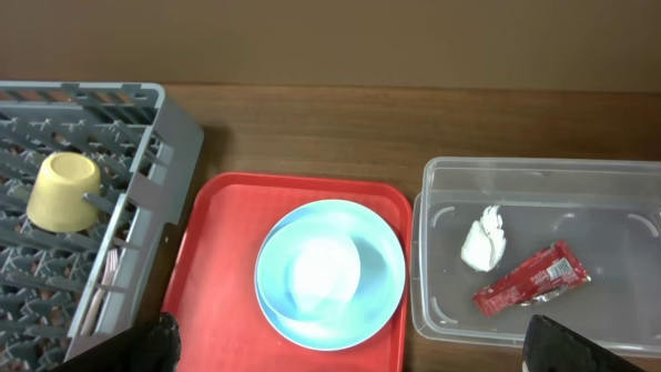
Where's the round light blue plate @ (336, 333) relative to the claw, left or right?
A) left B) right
A

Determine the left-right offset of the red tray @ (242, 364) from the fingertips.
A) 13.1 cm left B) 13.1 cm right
A

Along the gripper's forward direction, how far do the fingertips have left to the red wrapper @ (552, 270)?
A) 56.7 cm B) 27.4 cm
B

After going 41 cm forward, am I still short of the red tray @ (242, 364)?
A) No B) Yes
A

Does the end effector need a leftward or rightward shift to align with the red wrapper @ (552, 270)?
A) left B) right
B

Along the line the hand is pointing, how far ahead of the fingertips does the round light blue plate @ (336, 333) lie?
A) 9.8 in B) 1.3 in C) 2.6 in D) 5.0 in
A

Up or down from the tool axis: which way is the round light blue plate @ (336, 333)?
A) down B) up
A

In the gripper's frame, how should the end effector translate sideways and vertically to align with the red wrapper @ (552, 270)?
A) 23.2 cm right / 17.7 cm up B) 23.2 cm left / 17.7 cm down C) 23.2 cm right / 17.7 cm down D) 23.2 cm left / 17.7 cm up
C

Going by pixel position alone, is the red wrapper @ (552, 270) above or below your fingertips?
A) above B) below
A

